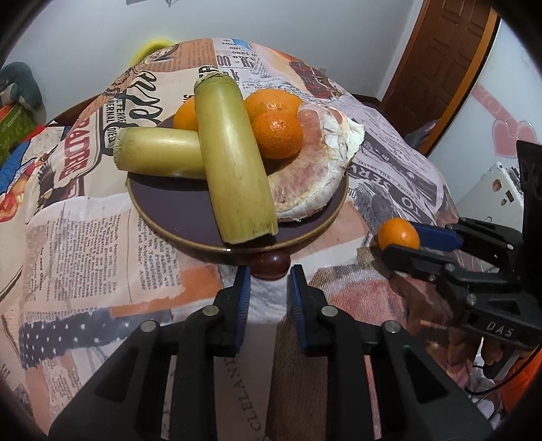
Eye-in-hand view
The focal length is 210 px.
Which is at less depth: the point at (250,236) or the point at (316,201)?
The point at (250,236)
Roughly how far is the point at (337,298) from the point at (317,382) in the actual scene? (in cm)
Around 5.6 centimetres
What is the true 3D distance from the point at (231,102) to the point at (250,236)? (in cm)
Around 8.2 centimetres
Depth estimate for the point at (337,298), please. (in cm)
Around 12.3 centimetres
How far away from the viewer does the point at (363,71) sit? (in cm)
Around 149.6 centimetres
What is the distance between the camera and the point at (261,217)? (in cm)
Around 10.6 centimetres
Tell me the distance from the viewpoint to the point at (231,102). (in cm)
Around 11.2 centimetres
